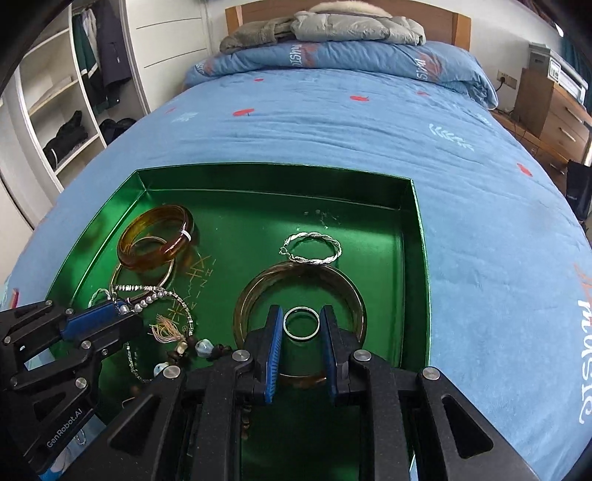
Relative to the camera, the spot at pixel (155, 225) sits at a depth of 184 millimeters.
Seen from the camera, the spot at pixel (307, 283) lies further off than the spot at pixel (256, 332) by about 47 millimeters.
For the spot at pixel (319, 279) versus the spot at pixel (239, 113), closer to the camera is the spot at pixel (319, 279).
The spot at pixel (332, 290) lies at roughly 139 millimeters from the camera.
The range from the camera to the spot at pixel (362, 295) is 139 millimeters.
